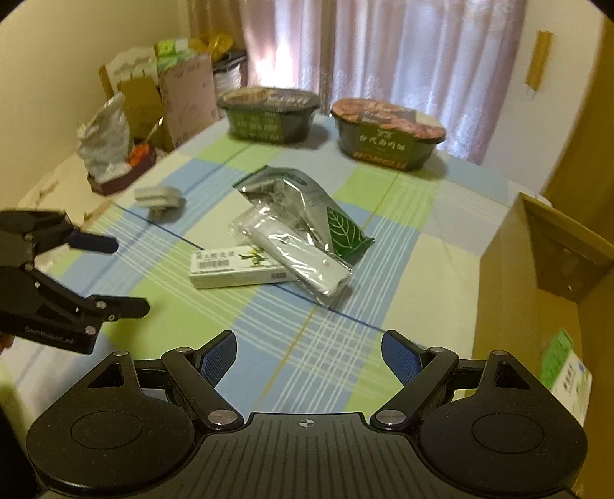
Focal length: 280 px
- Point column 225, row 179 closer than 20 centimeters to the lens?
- no
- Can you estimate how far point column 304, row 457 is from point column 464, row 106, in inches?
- 58.7 inches
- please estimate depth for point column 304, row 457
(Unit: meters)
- 0.045 meters
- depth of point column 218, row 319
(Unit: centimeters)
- 30.4 centimeters
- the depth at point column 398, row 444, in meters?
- 0.048 meters
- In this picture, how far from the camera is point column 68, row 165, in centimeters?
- 107.1 centimeters
